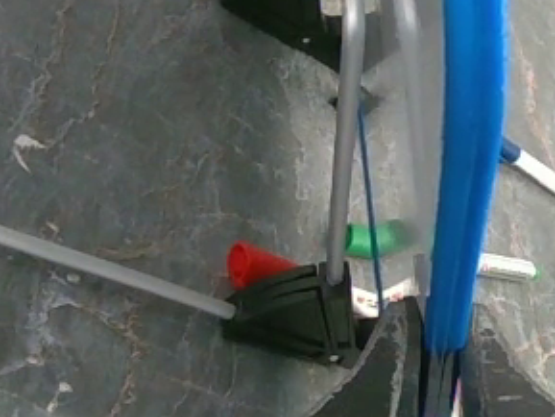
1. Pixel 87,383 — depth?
8.9 inches
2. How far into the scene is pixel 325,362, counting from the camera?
10.9 inches
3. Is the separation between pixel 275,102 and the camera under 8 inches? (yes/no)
no
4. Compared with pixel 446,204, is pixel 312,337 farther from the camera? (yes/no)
yes
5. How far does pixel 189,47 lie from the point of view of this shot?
12.7 inches
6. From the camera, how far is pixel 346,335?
10.5 inches
